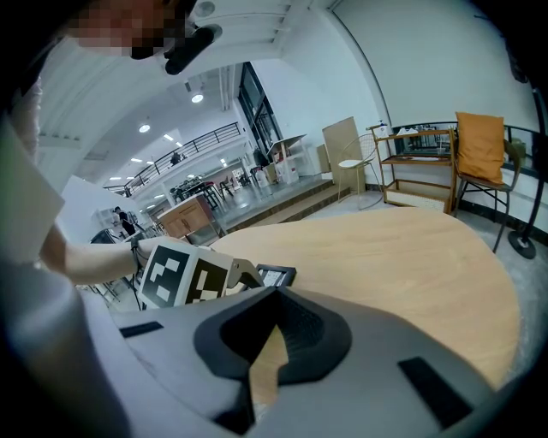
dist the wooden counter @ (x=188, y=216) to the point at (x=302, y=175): 2.26 m
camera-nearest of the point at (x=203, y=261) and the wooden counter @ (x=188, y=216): the point at (x=203, y=261)
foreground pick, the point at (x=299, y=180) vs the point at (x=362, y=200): the point at (x=362, y=200)
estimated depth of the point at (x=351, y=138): 1.38 m
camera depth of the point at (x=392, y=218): 0.31 m
